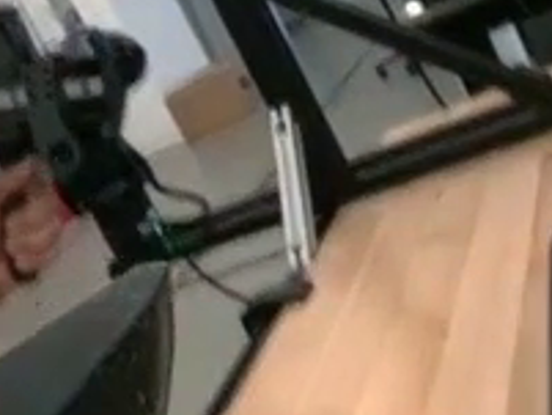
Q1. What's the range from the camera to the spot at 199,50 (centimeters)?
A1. 567.7 centimeters

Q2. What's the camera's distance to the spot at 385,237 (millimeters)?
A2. 713 millimeters

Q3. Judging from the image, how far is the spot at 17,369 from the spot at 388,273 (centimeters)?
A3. 58.3 centimeters

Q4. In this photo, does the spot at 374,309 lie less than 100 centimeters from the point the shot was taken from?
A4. yes

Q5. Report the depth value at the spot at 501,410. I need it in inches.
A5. 17.4 inches

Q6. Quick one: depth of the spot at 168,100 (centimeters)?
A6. 565.7 centimeters

